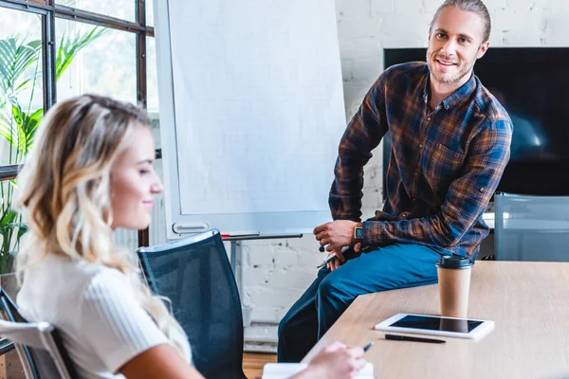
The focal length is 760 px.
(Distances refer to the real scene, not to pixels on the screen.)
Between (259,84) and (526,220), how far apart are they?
3.65 ft

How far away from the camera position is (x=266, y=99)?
294 centimetres

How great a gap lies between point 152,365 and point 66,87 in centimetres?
197

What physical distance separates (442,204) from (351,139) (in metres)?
0.43

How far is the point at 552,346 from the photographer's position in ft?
4.58

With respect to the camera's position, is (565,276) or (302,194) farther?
(302,194)

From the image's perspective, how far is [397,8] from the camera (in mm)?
3393

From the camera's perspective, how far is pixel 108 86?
10.1 feet

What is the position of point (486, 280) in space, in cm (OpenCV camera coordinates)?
(53, 24, 197)

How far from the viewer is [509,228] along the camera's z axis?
255 cm

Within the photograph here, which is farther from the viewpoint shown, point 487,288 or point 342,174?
point 342,174

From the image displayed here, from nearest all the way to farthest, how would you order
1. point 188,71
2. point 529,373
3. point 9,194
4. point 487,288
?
point 529,373 → point 487,288 → point 9,194 → point 188,71

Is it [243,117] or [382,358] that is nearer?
[382,358]

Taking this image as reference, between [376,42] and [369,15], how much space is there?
0.41 ft

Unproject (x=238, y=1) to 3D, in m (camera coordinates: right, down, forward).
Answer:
(-0.18, -0.72, 2.89)

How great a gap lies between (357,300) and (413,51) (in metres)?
1.79

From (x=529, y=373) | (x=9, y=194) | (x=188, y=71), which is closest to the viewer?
(x=529, y=373)

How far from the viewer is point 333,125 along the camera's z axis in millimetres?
2979

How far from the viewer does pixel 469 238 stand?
2.35m

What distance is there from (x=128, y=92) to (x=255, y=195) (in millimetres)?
765

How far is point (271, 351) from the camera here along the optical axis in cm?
369

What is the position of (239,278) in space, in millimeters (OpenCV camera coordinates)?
(-216, 426, 3646)

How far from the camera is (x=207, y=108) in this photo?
288cm
